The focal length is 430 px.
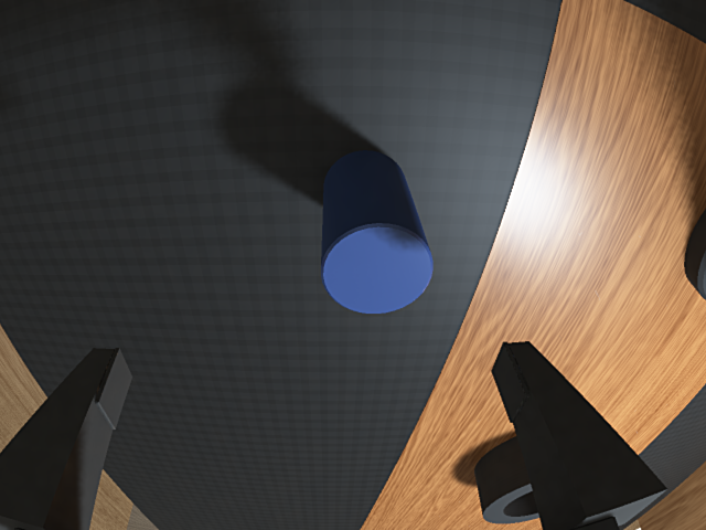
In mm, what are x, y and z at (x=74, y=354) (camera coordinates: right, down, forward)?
(-202, 66, 261)

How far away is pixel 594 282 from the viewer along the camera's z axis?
0.236 metres

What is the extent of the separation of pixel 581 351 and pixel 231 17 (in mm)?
296

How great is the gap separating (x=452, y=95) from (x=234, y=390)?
0.232 meters

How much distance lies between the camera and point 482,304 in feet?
0.792

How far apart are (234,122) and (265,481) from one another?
34.0cm

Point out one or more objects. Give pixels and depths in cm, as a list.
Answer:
- cylinder (372,235): 13.5 cm

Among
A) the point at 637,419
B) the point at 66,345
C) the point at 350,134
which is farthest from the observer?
the point at 637,419

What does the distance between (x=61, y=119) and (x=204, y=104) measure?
0.076 metres

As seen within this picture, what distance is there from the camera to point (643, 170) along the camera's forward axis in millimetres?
192

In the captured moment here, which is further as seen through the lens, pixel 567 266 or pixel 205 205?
pixel 567 266

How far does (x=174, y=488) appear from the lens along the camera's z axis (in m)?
0.392

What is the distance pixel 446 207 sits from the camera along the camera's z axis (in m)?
0.203

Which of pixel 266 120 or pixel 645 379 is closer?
pixel 266 120

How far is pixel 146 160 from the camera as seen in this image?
0.592 feet

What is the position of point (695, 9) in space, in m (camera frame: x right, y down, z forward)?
(0.174, -0.125, 0.138)

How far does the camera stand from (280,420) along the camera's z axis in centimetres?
30.5

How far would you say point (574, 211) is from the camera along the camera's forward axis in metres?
0.206
